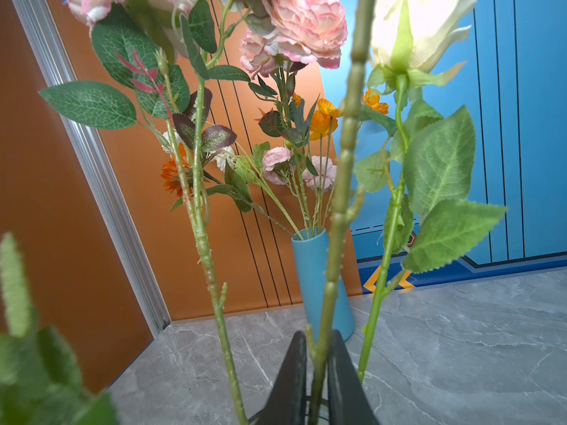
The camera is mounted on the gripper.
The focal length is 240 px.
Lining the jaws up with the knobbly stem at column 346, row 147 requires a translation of 0.01 meters to the right and 0.07 meters up.
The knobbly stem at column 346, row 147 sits 0.07 meters from the camera.
